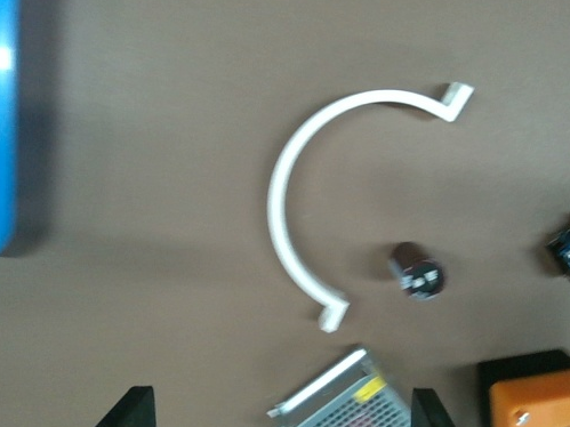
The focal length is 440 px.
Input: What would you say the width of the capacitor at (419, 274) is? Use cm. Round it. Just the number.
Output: 3
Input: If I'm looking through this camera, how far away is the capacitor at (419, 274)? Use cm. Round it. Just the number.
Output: 30
